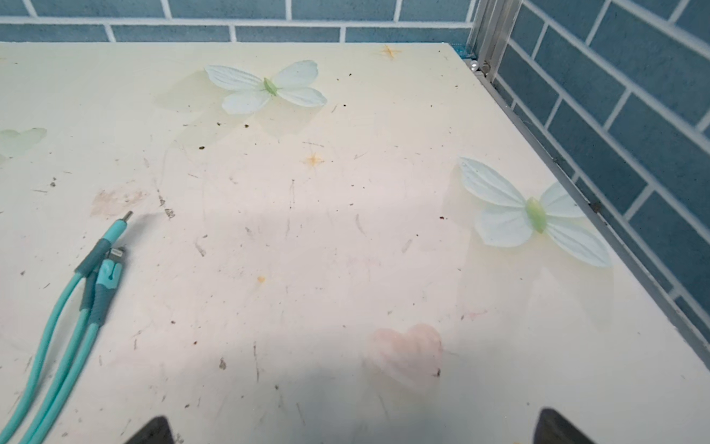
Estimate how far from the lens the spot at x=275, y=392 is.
161 millimeters
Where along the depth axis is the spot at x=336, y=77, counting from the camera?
350 millimeters
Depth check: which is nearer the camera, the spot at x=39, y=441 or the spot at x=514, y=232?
the spot at x=39, y=441
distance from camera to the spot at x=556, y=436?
84 millimeters
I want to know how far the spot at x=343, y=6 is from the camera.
406 millimeters
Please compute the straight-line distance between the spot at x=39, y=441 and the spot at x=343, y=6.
421 millimeters
